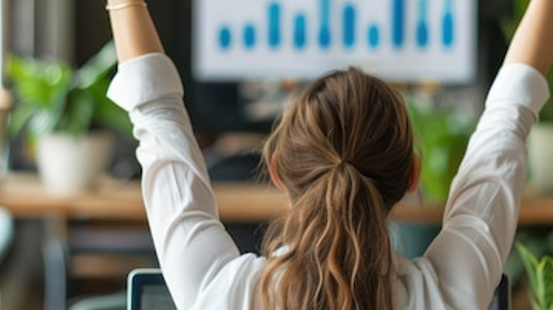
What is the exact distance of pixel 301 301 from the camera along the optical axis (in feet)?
4.95

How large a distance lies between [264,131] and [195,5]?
405mm

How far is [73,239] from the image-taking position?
5.12 m

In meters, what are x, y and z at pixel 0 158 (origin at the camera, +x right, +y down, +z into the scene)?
(-0.73, 0.01, 4.03)

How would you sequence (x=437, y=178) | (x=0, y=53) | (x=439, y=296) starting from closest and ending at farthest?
1. (x=439, y=296)
2. (x=437, y=178)
3. (x=0, y=53)

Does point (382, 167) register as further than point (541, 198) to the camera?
No

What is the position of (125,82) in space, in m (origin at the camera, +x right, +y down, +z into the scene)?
(-0.16, -0.08, 1.64)

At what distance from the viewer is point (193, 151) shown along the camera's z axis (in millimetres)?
1605

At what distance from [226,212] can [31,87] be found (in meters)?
0.58

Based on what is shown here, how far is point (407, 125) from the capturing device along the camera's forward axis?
5.13 feet

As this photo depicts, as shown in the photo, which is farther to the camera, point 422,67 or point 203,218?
point 422,67

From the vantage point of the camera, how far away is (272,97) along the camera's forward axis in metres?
4.20

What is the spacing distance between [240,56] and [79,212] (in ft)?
2.24

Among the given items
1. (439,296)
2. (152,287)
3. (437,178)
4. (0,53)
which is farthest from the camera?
(0,53)

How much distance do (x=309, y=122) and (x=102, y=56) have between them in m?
2.53

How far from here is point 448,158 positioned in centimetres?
376

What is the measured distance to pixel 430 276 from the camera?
5.04 ft

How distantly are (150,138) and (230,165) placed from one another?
8.30 ft

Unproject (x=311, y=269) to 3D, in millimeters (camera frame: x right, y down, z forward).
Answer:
(35, 116, 1519)

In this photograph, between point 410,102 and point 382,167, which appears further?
point 410,102

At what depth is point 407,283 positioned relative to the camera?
155 cm

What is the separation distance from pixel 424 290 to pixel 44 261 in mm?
5110

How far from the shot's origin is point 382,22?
4.14 meters
